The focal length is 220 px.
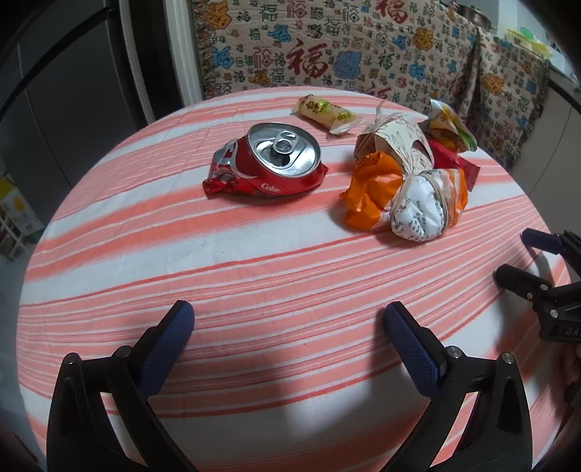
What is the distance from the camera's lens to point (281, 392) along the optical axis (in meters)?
0.084

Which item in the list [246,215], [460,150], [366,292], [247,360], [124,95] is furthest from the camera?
[124,95]

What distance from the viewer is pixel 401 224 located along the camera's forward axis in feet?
0.387

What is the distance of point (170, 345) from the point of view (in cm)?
7.9

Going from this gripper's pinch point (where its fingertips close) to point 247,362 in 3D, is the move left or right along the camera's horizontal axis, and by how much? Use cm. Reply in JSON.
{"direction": "left", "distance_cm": 1.9}

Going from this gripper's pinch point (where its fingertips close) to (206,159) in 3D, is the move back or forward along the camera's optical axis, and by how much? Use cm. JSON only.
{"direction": "forward", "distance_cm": 5.6}

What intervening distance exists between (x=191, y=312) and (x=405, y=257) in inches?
4.98

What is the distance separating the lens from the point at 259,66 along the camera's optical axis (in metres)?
0.474

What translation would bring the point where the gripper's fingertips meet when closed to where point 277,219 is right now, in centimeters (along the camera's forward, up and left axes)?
(1.3, 4.8, 0.7)

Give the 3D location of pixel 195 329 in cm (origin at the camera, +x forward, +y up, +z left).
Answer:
(10.1, -4.6, 4.7)

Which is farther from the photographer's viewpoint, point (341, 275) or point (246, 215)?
point (246, 215)

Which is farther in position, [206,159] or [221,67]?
[221,67]

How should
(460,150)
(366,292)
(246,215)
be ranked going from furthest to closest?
1. (460,150)
2. (246,215)
3. (366,292)

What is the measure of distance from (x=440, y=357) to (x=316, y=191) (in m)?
0.131

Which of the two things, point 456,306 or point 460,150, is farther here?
point 460,150

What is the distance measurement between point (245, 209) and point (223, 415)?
0.124 metres

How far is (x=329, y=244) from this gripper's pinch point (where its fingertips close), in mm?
40

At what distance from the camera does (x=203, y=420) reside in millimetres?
73

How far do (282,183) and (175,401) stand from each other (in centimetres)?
13.5

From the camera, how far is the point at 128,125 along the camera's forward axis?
18.00 inches

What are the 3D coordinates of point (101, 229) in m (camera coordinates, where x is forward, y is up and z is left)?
(0.140, 0.009, 0.157)

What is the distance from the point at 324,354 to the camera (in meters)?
0.095

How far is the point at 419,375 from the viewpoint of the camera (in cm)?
6.4

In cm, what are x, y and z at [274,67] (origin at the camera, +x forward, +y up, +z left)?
(48.2, 47.2, 3.9)

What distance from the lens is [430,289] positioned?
4.45 inches

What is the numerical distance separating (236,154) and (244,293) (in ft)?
0.276

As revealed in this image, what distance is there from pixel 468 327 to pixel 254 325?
12.7 cm
